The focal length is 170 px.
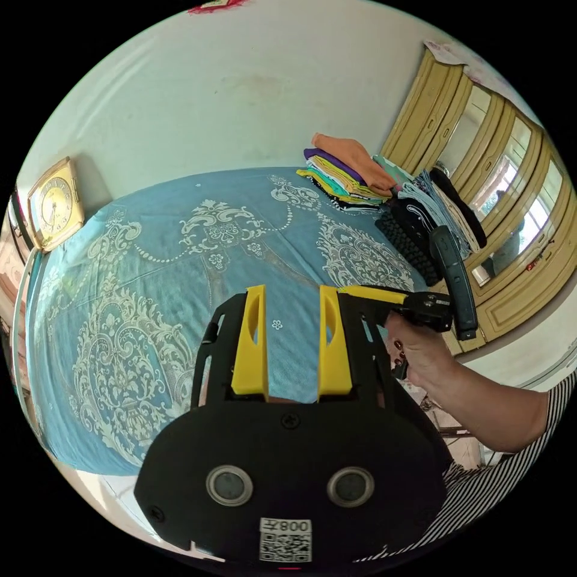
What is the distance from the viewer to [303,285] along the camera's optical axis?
0.511 metres

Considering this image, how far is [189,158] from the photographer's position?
0.638 metres

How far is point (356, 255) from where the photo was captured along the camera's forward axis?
0.642 m

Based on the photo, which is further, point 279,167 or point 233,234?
point 279,167

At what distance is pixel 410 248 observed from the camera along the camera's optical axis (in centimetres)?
69.3

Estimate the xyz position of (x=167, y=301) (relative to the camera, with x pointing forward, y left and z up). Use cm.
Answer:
(38.5, 33.7, -2.0)

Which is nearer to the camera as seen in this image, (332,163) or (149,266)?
(149,266)

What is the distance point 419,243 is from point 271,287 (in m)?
0.735

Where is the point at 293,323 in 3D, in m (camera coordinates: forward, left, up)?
(0.441, -0.005, -0.078)

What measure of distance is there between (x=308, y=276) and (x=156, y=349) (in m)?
0.474

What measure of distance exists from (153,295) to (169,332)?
0.127m

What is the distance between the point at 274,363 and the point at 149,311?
0.361 meters

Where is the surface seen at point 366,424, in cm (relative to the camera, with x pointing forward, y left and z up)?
(4.4, -2.6, -4.5)

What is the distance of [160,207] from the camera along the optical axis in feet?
1.788

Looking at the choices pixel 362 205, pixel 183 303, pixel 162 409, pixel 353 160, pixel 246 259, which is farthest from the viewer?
pixel 362 205

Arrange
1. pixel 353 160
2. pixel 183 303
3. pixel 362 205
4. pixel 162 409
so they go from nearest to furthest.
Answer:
pixel 162 409 < pixel 183 303 < pixel 353 160 < pixel 362 205

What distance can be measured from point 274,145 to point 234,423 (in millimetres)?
1260

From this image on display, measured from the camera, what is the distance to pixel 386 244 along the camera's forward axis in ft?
2.465

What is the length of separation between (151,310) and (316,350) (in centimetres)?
45.4

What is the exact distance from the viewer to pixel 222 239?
53.2 cm

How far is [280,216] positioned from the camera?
662mm

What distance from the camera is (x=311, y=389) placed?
0.360 meters

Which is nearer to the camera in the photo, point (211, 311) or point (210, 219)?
point (211, 311)
